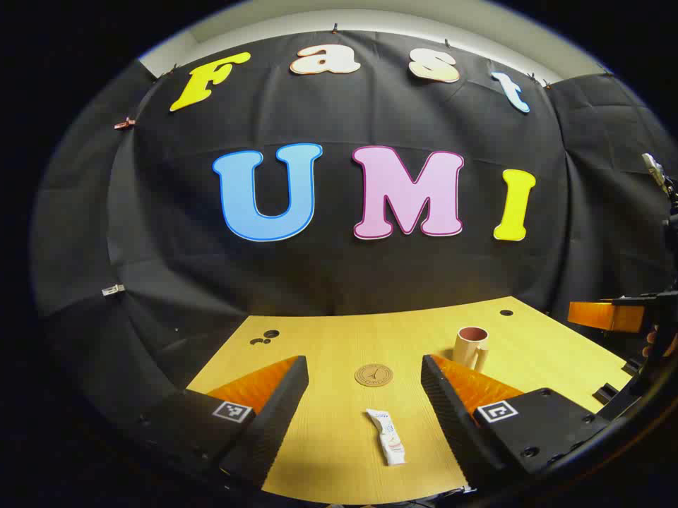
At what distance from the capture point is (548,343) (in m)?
0.349

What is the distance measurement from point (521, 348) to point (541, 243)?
0.565 m

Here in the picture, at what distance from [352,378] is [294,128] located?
0.778 metres

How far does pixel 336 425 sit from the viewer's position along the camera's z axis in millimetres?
303

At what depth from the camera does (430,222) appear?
64.8 centimetres

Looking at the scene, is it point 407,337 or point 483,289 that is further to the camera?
point 483,289

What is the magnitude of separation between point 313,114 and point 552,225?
41.00 inches

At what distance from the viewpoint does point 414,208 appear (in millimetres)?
637

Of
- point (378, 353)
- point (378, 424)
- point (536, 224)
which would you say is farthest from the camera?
point (536, 224)

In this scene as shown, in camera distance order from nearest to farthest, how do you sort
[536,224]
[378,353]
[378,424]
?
[378,424] → [378,353] → [536,224]

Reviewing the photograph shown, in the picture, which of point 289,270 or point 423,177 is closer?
point 423,177

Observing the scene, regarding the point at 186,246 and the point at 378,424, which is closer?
the point at 378,424

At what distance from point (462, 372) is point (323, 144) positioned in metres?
0.666

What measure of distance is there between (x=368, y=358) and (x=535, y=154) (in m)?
1.048

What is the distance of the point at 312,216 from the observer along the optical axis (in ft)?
2.120

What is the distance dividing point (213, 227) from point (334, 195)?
398mm

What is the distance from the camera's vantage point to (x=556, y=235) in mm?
641

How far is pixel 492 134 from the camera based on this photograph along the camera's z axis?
1.818 ft

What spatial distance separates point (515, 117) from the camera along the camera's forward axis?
52.5cm

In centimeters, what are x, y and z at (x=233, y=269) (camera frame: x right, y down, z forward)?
(-35.2, 5.4, 69.2)

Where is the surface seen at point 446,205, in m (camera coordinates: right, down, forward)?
(0.331, -0.174, 0.630)

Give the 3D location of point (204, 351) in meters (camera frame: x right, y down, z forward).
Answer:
(-0.508, 0.393, 0.652)

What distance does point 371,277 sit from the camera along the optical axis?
70.8 centimetres
